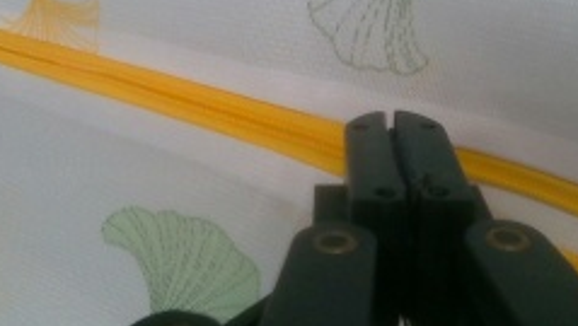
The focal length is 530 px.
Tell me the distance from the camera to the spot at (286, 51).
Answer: About 5.8 inches.
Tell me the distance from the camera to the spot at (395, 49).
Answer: About 5.2 inches.
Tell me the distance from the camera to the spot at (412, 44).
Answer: About 5.2 inches.
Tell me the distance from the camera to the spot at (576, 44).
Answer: About 4.4 inches.
